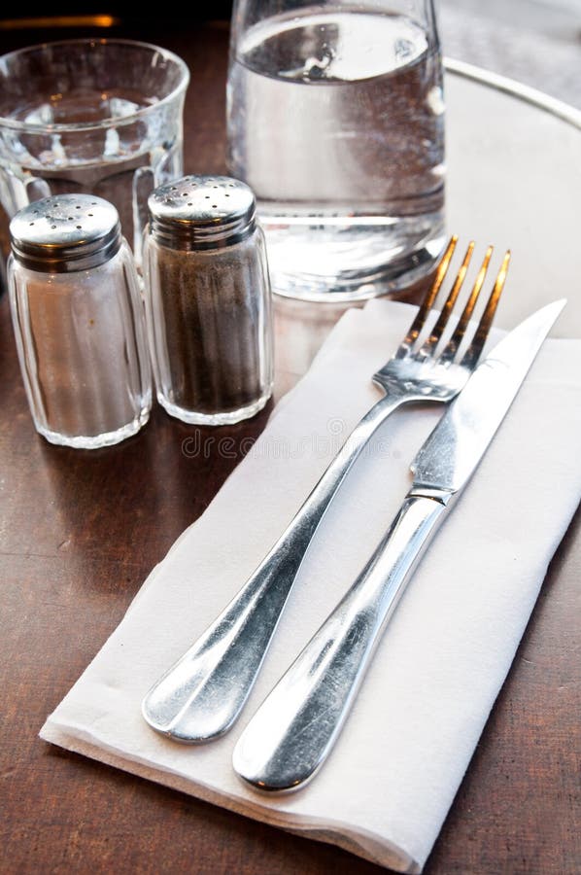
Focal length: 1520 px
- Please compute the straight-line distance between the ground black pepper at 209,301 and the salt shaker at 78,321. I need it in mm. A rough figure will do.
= 44
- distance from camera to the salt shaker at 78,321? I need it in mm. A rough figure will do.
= 498
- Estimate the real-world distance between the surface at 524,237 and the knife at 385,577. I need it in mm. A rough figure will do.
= 220
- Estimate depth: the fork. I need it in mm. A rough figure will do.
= 451
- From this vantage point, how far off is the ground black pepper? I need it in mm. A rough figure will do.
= 506
